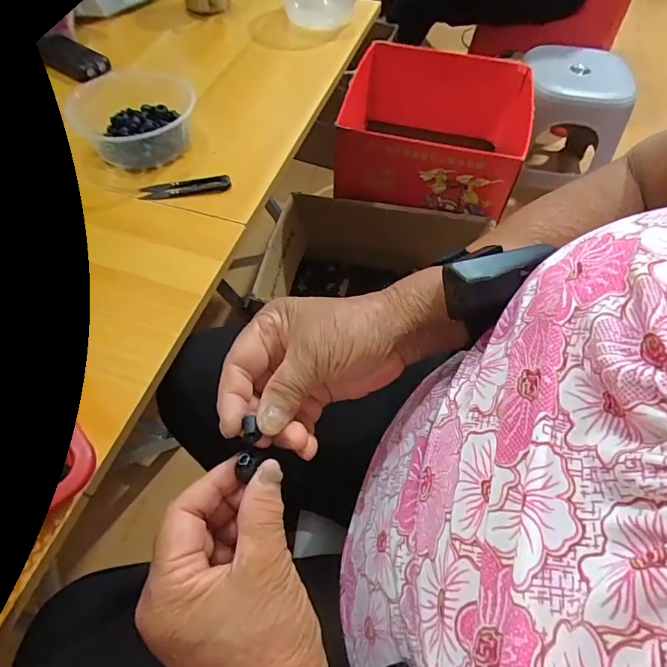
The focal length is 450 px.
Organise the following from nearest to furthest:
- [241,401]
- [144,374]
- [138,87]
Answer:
1. [241,401]
2. [144,374]
3. [138,87]

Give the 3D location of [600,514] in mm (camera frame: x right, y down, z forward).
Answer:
(89, 60, 150)

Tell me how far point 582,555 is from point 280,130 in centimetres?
93.2

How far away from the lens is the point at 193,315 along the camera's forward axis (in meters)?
0.423

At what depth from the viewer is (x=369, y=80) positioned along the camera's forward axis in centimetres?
101.8

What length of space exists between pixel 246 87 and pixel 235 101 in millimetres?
45

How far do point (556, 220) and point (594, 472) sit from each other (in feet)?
0.621

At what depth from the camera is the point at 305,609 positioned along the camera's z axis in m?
0.208

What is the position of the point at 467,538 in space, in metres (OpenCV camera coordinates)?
(0.057, 0.086, 0.189)

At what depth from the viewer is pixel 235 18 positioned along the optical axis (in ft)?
2.507

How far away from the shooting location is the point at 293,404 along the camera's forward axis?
9.90 inches

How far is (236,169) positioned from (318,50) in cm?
37.8

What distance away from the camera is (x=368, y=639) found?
10.11 inches

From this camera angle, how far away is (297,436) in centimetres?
25.2

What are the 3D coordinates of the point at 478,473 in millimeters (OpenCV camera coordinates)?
(65, 63, 200)

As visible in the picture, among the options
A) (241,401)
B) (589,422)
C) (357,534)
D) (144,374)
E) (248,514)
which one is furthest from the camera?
(144,374)

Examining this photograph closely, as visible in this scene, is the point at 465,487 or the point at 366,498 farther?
the point at 366,498

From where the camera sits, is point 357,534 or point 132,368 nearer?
point 357,534

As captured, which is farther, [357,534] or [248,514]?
[357,534]

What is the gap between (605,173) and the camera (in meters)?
0.302

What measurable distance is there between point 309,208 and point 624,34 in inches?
68.76

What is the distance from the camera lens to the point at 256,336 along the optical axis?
26.9 centimetres

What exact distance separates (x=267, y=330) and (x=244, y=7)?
0.736 m
